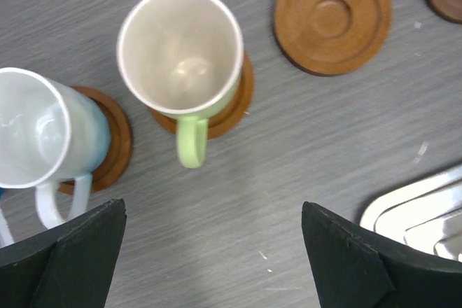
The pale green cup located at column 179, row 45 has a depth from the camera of 258mm.
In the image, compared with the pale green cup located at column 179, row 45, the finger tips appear lower.
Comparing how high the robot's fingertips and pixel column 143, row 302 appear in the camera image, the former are higher.
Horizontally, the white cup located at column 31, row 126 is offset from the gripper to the left.
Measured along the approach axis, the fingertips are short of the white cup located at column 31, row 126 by 120mm.
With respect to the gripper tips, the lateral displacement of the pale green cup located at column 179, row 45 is 30mm to the left.
